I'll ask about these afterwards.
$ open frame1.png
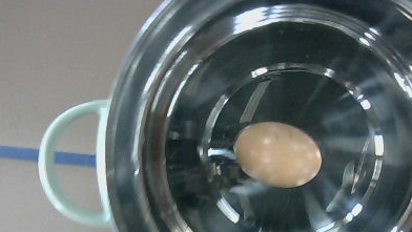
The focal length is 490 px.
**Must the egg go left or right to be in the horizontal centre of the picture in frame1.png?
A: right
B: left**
B

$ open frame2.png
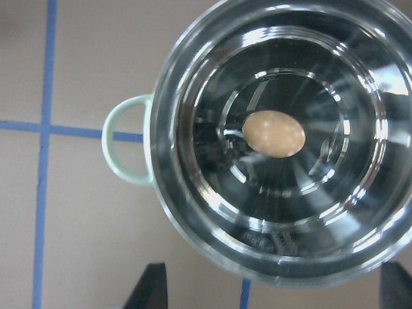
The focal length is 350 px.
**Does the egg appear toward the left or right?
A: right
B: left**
A

